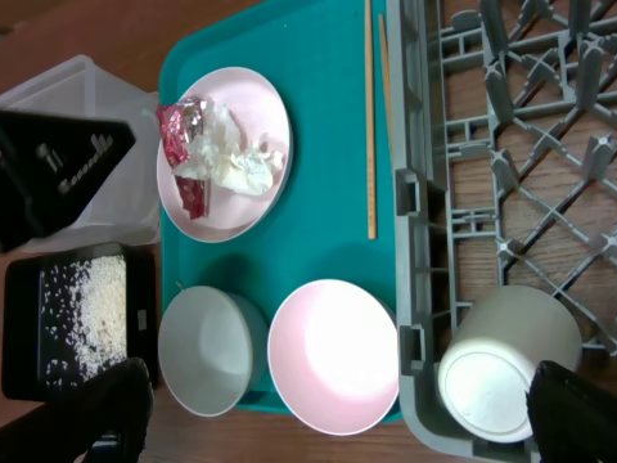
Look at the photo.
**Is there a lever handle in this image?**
No.

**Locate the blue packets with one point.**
Blue packets not found.

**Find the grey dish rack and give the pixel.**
[599, 153]

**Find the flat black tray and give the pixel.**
[26, 373]

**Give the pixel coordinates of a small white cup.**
[495, 367]

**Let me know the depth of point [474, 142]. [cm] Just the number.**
31.2

